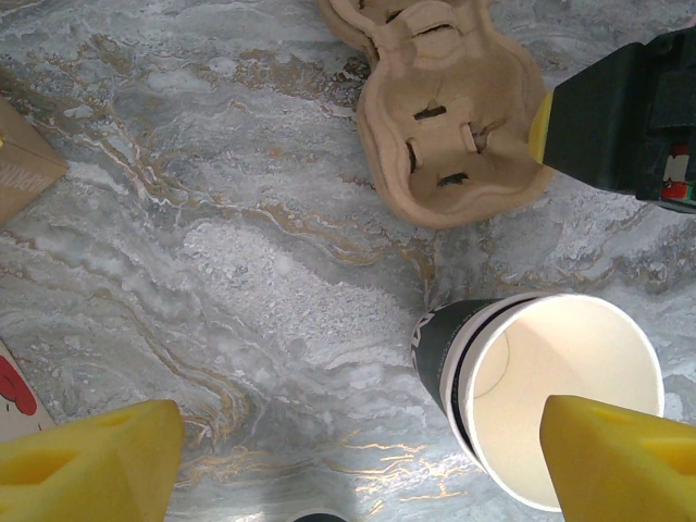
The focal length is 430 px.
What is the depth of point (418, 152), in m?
0.272
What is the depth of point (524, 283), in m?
0.306
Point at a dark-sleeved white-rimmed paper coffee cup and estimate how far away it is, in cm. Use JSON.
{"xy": [571, 359], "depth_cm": 22.2}
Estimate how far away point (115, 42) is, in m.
0.268
